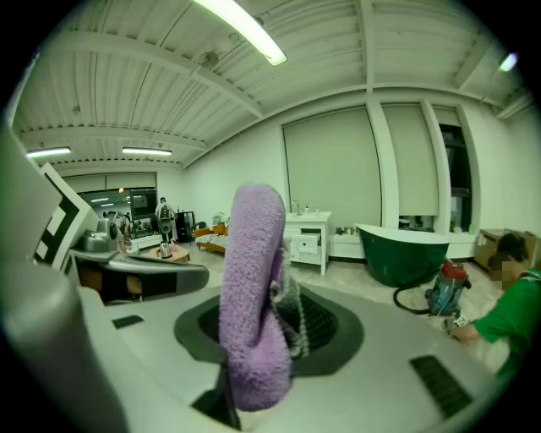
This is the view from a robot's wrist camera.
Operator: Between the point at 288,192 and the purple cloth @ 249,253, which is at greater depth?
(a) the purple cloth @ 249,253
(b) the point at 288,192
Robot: b
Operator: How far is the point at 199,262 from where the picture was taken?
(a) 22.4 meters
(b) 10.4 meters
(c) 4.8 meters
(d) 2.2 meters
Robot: d
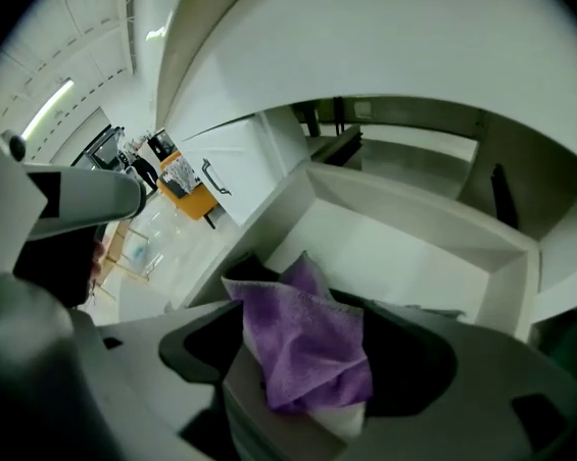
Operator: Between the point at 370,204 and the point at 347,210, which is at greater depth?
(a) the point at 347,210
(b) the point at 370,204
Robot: a
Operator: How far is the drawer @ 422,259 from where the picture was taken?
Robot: 0.1 meters
